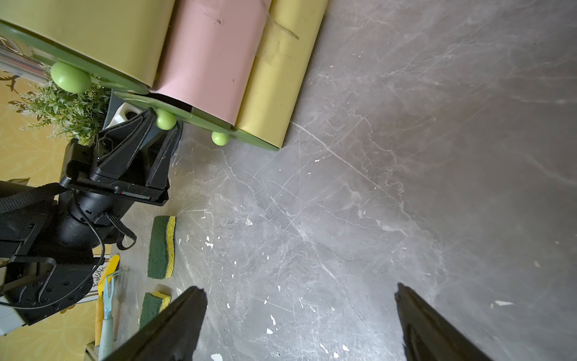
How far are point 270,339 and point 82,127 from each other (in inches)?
18.80

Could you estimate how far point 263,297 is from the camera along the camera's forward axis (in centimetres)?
25.5

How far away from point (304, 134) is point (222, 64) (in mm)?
121

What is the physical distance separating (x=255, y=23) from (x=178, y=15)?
2.63 inches

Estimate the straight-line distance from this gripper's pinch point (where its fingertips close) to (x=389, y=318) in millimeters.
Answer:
127

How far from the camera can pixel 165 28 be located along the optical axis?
0.144 metres

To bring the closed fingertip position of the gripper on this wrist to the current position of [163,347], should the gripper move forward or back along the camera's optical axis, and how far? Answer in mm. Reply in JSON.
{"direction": "back", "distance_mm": 22}

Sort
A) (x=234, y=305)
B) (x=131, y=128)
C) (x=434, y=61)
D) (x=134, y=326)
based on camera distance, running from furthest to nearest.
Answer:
1. (x=134, y=326)
2. (x=234, y=305)
3. (x=131, y=128)
4. (x=434, y=61)

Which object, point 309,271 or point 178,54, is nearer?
point 178,54

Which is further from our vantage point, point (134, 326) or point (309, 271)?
point (134, 326)

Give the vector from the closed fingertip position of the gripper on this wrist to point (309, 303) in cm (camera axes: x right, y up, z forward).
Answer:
(1.5, -7.1, 12.3)

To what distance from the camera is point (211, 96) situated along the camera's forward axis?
173mm

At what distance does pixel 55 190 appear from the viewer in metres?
0.218

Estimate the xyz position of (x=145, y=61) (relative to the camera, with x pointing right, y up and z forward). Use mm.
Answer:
(-101, 76, 137)

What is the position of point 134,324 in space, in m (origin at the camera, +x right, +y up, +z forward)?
(-0.360, -0.297, 0.453)

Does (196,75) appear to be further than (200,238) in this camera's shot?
No

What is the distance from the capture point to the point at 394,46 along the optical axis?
213mm

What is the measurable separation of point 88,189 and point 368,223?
29.7 cm

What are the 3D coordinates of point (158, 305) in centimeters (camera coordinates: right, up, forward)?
(-24.5, -20.6, 36.2)

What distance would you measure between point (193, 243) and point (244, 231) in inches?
5.36

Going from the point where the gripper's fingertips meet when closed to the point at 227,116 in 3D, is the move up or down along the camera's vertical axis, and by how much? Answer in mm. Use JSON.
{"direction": "up", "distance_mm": 108}

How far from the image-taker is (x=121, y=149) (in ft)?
0.685

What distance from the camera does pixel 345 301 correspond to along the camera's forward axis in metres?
0.197

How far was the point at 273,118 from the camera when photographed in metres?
0.232

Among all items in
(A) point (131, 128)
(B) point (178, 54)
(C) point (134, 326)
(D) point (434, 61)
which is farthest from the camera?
(C) point (134, 326)

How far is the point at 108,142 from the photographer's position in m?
0.217

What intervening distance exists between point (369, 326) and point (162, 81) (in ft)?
0.841
